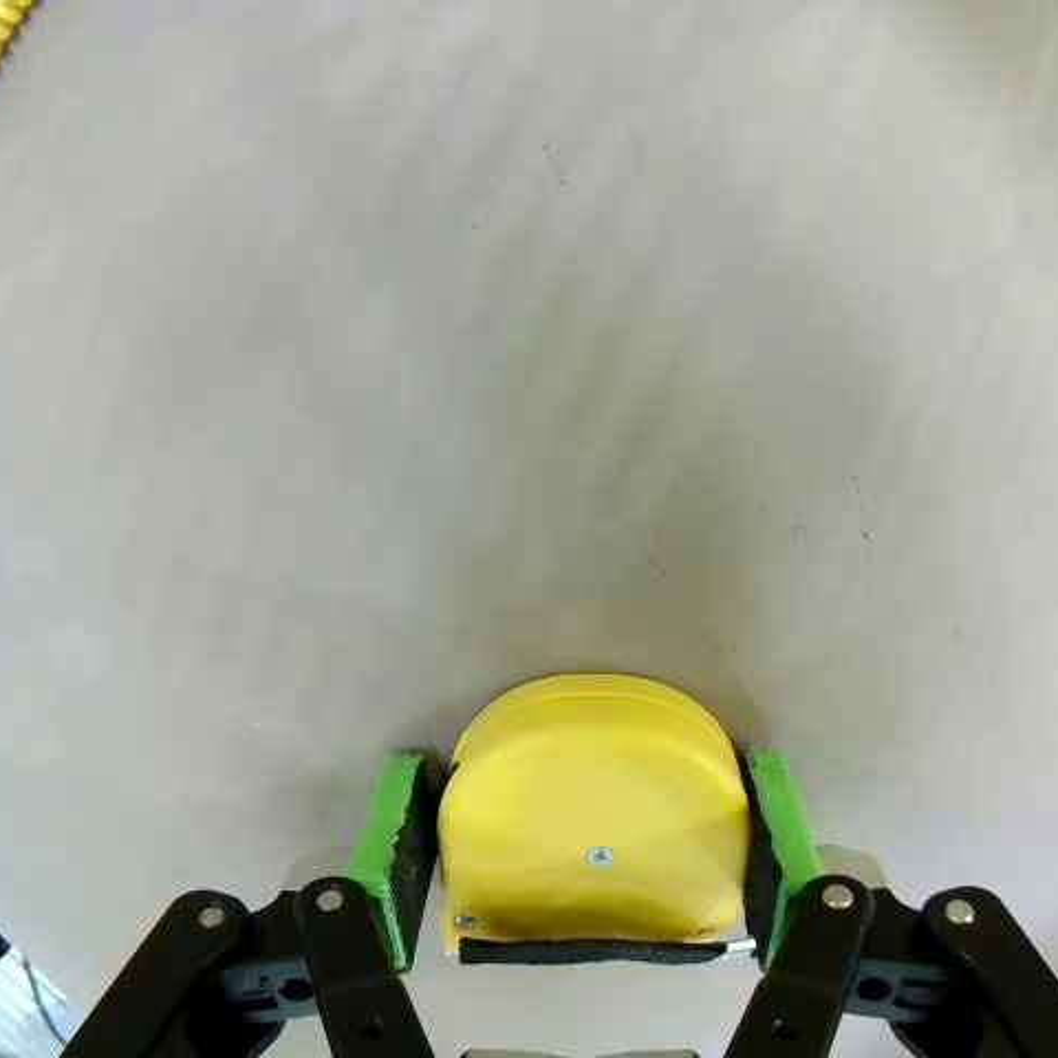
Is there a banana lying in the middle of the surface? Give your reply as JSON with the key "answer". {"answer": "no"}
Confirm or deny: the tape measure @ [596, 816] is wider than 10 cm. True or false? false
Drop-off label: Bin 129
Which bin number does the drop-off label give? The drop-off label gives bin 129.
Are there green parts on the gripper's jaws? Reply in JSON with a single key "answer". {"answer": "yes"}
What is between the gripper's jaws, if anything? The gripper is holding a yellow tape measure.
